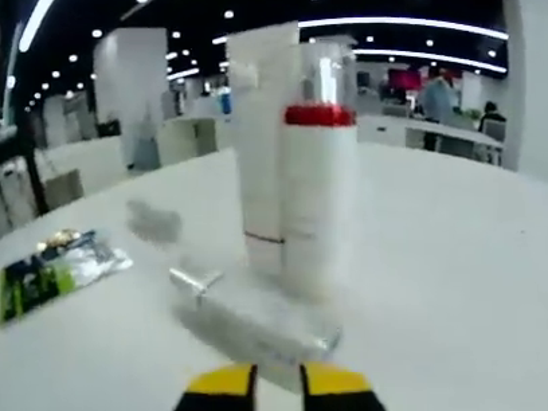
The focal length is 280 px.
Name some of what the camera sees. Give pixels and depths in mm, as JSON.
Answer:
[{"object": "tall white tube", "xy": [261, 149], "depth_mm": 179}, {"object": "red-collared white bottle", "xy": [317, 196], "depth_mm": 159}]

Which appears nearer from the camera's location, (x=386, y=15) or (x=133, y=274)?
(x=133, y=274)

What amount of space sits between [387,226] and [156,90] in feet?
16.05

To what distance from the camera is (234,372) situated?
92 millimetres

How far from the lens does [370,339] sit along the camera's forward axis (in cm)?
15.4

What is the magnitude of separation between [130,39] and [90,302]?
16.473 feet

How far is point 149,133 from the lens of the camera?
13.306ft

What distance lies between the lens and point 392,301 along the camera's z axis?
186 mm

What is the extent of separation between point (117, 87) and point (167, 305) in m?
4.72

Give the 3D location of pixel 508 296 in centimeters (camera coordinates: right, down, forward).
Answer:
(20.4, 7.1, 17.1)

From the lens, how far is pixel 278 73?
0.16m

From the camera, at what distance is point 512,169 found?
1.76 m

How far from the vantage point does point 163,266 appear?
0.794ft

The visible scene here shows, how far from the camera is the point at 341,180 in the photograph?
15.8cm

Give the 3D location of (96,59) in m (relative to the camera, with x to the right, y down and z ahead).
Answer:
(-3.067, -2.659, 3.710)

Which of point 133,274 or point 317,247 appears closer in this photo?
point 317,247

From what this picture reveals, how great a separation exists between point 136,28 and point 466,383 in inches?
209.10

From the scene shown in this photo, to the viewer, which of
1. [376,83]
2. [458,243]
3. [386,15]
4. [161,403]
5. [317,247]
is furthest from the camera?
[376,83]
